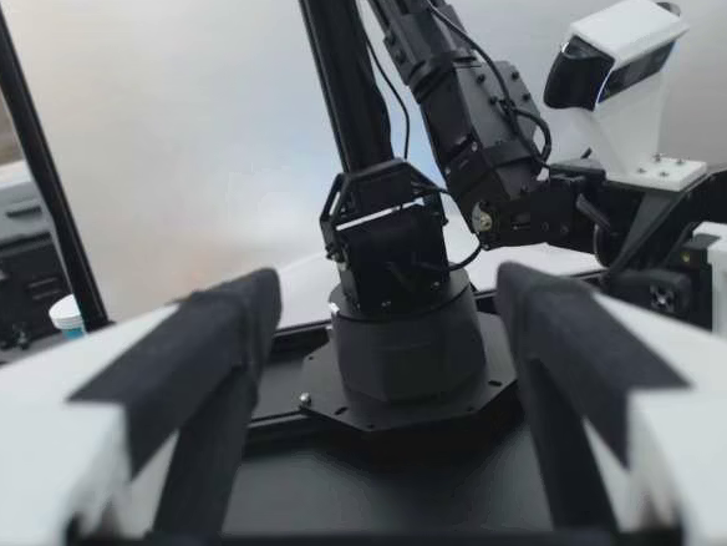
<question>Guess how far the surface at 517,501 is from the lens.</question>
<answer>543 mm</answer>
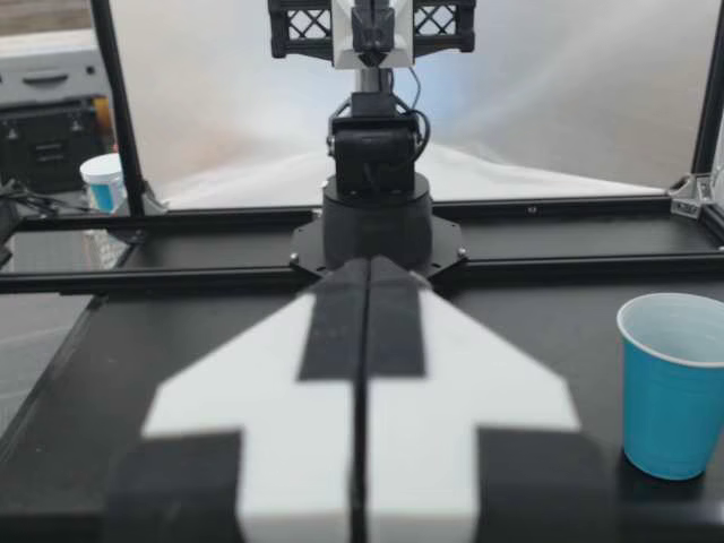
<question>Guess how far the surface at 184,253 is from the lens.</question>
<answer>908 mm</answer>
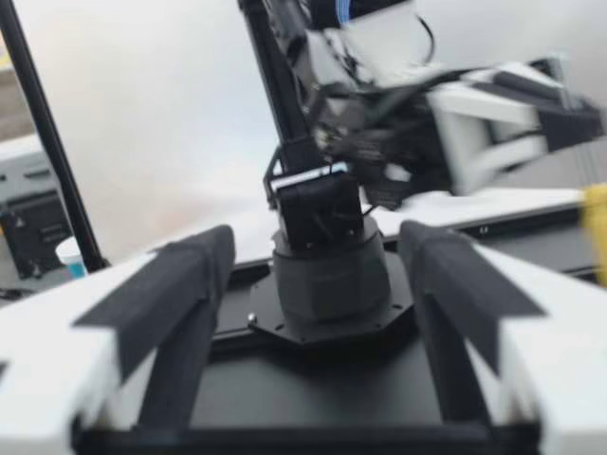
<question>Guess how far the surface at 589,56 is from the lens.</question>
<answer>792 mm</answer>
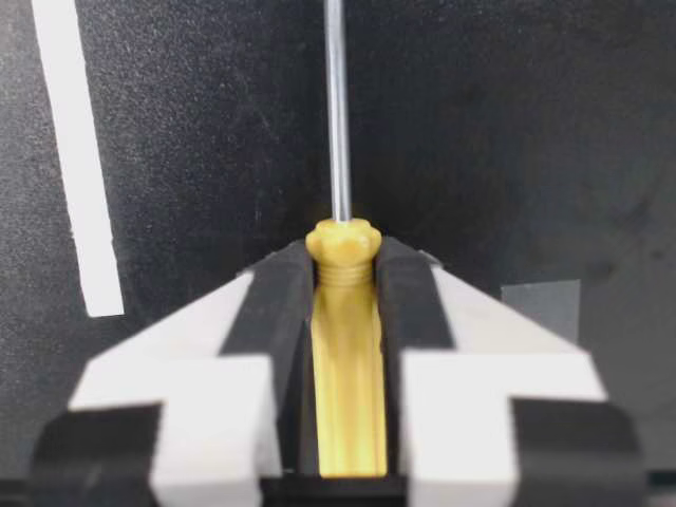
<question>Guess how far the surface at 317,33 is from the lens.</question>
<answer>152 mm</answer>
